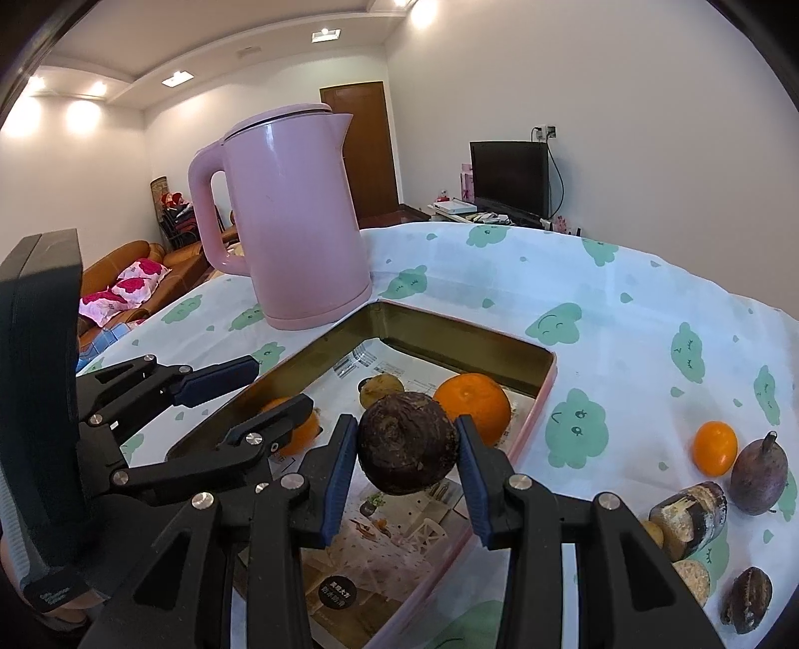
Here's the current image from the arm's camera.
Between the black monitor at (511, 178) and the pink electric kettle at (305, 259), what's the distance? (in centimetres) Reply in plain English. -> ~175.6 centimetres
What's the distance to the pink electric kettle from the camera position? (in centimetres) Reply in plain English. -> It's roughly 28.0 centimetres from the lens.
